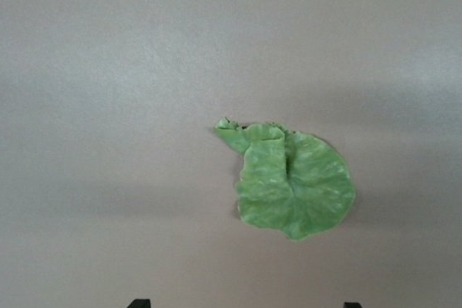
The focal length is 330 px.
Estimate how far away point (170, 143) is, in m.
0.310
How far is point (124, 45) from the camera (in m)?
0.284
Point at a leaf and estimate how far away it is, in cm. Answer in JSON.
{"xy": [296, 190], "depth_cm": 31.0}
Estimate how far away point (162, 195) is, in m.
0.325
